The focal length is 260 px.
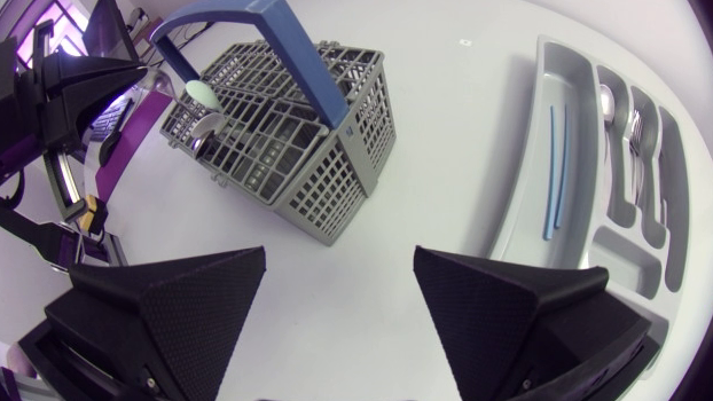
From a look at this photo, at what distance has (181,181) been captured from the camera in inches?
14.07

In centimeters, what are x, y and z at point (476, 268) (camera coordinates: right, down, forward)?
(3.3, 1.9, 6.6)

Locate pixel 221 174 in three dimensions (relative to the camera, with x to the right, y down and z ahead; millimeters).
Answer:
(-97, -18, 170)

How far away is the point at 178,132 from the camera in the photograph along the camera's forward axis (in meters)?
0.211

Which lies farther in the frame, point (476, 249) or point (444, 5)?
point (444, 5)

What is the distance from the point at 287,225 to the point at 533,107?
0.949ft

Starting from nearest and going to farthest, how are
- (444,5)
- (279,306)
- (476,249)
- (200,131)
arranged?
(200,131) → (476,249) → (279,306) → (444,5)

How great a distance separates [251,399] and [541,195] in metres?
0.375

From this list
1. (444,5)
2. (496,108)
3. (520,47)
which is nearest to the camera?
(496,108)

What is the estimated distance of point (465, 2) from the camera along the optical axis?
1.237ft

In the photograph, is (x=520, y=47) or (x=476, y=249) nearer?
(x=476, y=249)

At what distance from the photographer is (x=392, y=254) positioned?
24.0cm

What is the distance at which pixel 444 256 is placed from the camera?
85 millimetres

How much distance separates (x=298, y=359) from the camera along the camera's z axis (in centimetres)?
21.9

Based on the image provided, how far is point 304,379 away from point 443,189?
0.235m

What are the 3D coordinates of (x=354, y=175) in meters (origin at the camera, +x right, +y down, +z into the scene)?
(-0.001, -0.021, 0.219)

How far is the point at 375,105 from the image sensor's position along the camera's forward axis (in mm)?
201

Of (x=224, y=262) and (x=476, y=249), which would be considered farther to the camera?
(x=476, y=249)

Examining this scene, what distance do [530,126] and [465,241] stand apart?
0.126 metres

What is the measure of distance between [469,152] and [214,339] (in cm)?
27.4

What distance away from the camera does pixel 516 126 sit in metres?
0.257

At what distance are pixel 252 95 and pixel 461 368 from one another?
0.740 feet

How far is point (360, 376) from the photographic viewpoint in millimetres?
201
